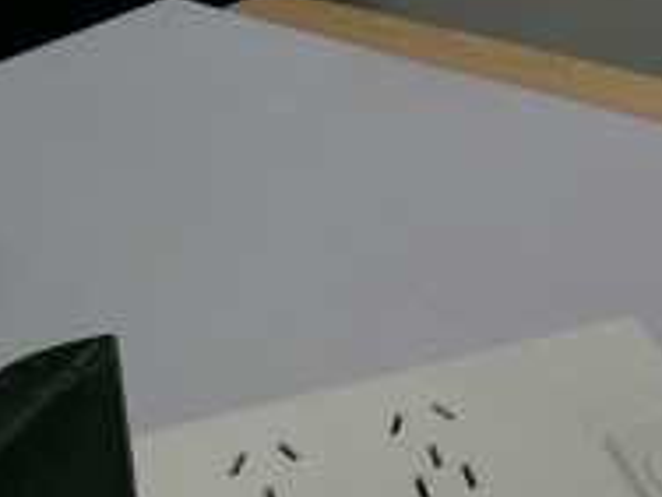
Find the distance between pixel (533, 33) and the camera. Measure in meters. Approx. 1.507 m.
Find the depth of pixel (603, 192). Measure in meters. Approx. 0.330 m.
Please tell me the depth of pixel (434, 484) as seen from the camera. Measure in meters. Approx. 0.188 m.
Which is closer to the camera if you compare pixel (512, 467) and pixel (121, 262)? Pixel (512, 467).
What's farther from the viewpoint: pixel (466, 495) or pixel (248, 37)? Pixel (248, 37).
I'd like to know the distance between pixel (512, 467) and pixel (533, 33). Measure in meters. Approx. 1.446 m.
